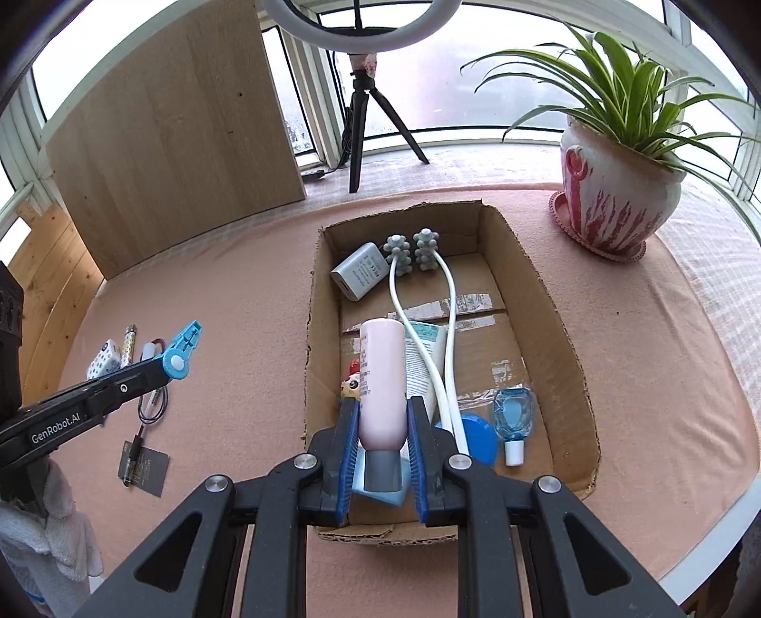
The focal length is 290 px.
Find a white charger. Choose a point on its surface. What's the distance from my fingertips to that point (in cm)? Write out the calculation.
Where the fingertips would meet: at (384, 411), depth: about 12.9 cm
White charger: at (359, 276), depth: about 26.5 cm
Ahead = object depth - fingertip depth = 26.5 - 12.9 = 13.6 cm
Right of the fingertips: about -2.1 cm
Down from the fingertips: about -8.6 cm
Total distance = sqrt(ahead^2 + right^2 + down^2) = sqrt(13.6^2 + (-2.1)^2 + (-8.6)^2) = 16.2 cm
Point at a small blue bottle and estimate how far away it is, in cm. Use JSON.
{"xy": [514, 416], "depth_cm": 18.6}
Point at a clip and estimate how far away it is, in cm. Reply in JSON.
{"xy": [183, 347], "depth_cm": 16.4}
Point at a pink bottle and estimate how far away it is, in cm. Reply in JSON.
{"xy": [382, 381], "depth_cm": 11.4}
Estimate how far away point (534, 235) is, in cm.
31.0
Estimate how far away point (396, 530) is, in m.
0.15
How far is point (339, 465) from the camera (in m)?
0.08
